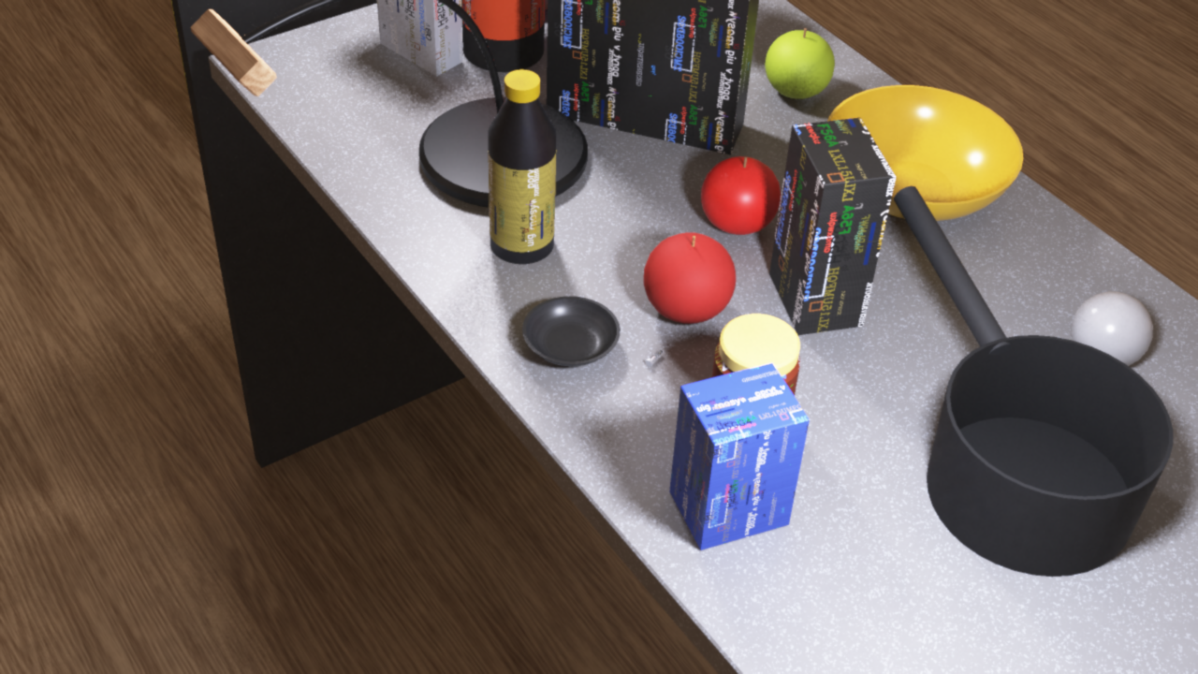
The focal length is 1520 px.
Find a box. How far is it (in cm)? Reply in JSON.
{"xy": [737, 455], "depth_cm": 110.4}
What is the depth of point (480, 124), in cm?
152.0
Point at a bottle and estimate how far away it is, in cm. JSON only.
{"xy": [521, 173], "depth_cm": 132.6}
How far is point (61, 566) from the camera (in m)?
1.993
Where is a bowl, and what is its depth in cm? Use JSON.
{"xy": [571, 330], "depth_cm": 133.4}
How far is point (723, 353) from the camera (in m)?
1.190
